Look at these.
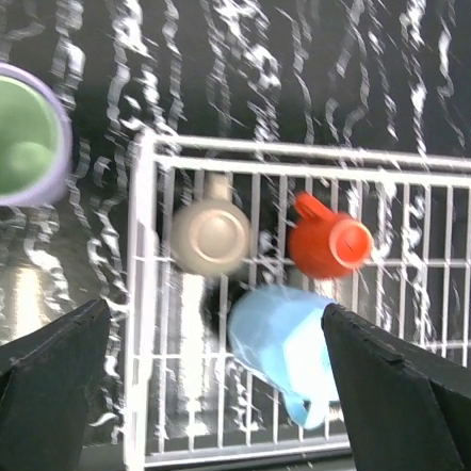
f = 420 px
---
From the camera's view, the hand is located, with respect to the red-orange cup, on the left.
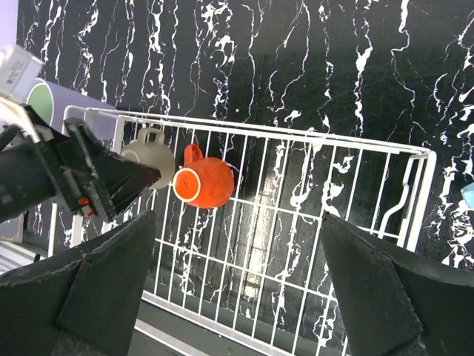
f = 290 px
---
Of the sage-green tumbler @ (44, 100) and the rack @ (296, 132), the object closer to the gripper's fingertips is the rack.
